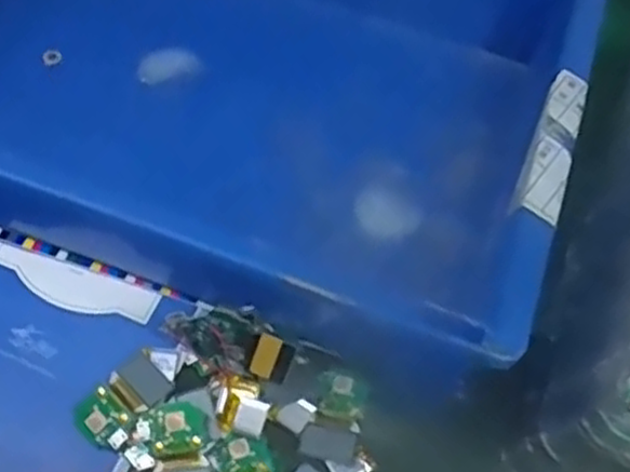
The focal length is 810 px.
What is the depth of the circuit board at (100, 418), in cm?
31.1
